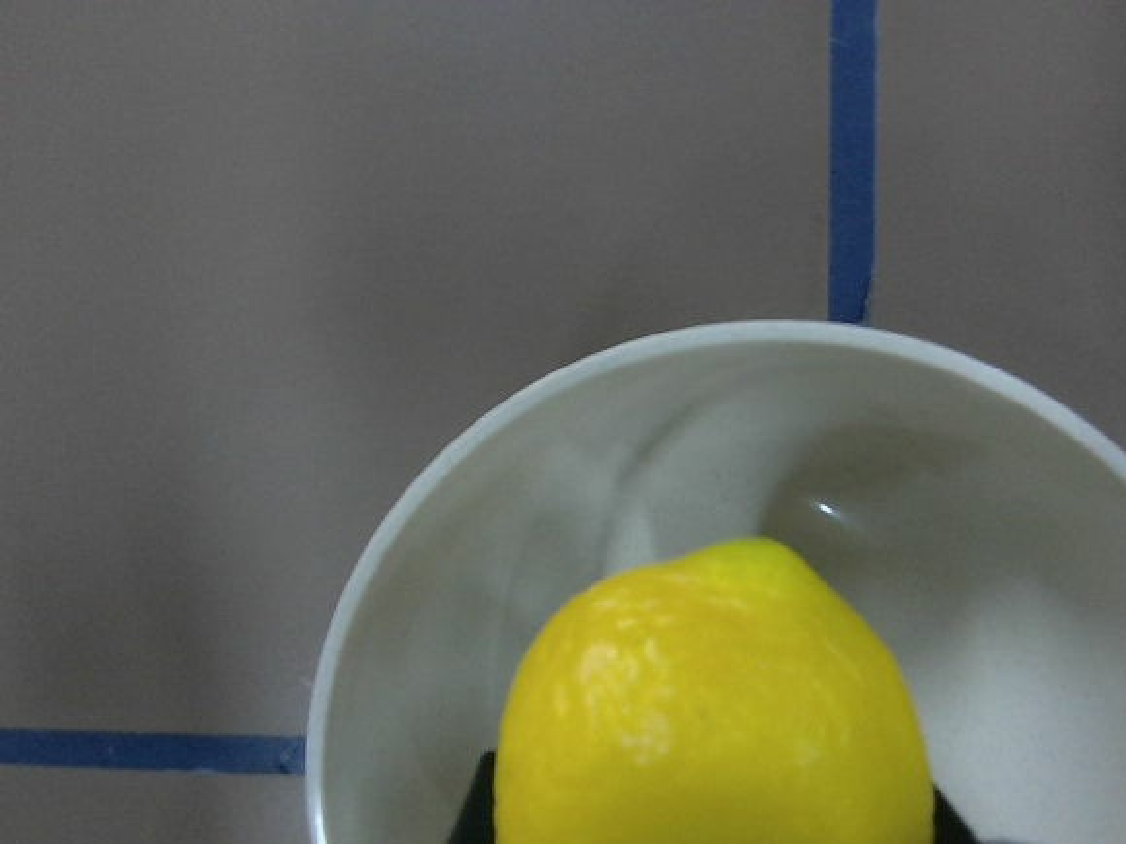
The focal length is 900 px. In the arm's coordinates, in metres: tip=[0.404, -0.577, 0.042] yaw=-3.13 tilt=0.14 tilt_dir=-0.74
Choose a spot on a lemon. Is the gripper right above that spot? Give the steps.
Lemon: pixel (714, 769)
Spot straight below the gripper: (692, 792)
Gap right in the image ≈ 0.004 m
Gap up in the image ≈ 0.014 m
Image right, in the arm's axes = (cos(yaw), sin(yaw)) = (cos(-3.13), sin(-3.13)) = (-1.000, -0.012)
Image up, in the arm's axes = (-sin(yaw), cos(yaw)) = (0.012, -1.000)
Move = gap right * image right + gap up * image up = 0.004 * (-1.000, -0.012) + 0.014 * (0.012, -1.000) = (-0.004, -0.014) m
Goal = tip + move = (0.404, -0.577) + (-0.004, -0.014) = (0.400, -0.591) m
Length of the move = sqrt((-0.004)^2 + (-0.014)^2) = 0.015 m
Lined up (within 0.02 m)? 0.015 < 0.02, so yes
